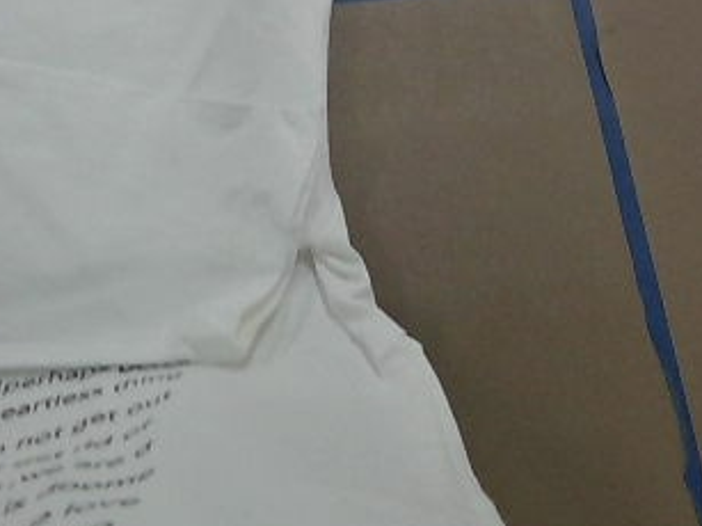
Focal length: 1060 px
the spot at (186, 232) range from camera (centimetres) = 47.8
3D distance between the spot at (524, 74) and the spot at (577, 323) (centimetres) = 12.8
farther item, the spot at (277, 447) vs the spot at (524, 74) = spot at (524, 74)
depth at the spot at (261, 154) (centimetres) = 49.0
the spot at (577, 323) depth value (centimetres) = 48.1
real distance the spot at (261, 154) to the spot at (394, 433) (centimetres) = 14.4
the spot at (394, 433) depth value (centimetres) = 44.1
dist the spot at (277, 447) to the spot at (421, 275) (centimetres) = 10.3
